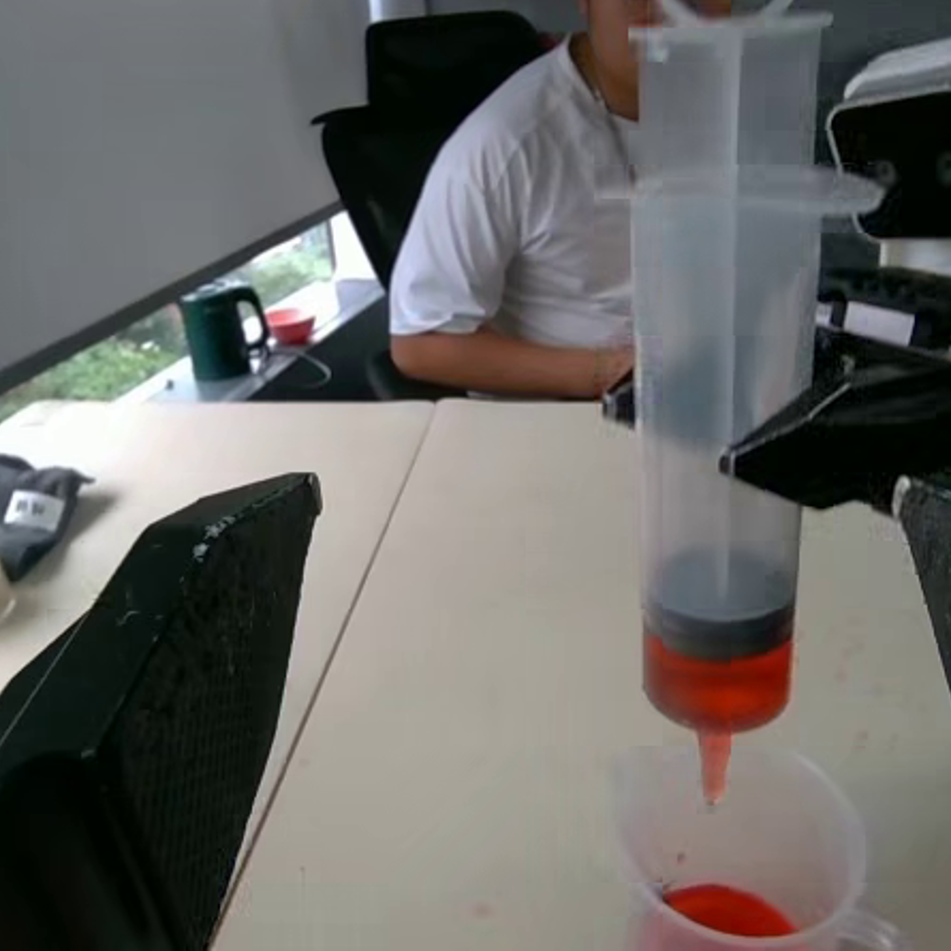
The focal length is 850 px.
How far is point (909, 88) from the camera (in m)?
0.204
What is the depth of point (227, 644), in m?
0.076
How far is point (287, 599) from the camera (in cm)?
9.2
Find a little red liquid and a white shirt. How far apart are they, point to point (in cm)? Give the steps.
Little red liquid: pixel (736, 913), depth ≈ 28.3 cm
White shirt: pixel (518, 246), depth ≈ 101.3 cm
Gap across the image ≈ 40.0 cm
Depth gap = 101.3 − 28.3 = 73.0 cm
Straight-line distance = √(gap across the image² + depth gap²) = √(40.0² + 73.0²) = 83.2 cm
